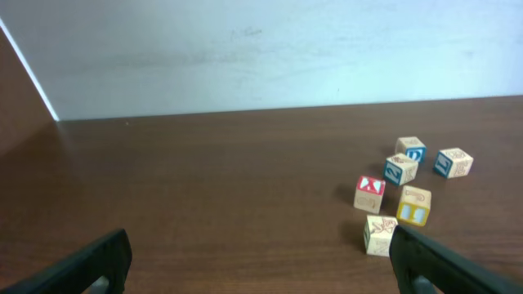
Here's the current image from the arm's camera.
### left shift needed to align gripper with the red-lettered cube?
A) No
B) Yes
A

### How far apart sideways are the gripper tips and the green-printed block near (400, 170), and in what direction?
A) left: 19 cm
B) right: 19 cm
B

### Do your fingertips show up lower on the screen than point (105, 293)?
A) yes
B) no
B

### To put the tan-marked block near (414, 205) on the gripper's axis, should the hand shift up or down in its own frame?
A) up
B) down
B

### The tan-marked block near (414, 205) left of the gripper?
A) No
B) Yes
A

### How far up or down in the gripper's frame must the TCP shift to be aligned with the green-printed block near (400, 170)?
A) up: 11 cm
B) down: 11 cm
B

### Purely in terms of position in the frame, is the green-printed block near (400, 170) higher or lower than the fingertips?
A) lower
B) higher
B

